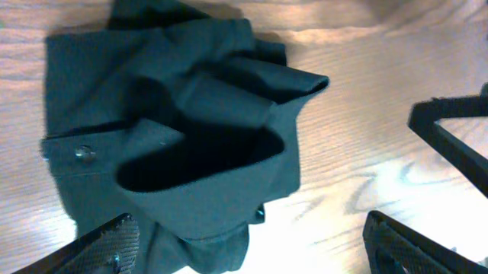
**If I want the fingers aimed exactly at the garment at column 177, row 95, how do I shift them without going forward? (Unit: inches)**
Left 1.9 inches and up 0.8 inches

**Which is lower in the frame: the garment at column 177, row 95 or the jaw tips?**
The jaw tips

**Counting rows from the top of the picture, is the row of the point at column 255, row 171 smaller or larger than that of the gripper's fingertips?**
Smaller

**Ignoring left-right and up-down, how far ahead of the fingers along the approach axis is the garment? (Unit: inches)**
4.0 inches

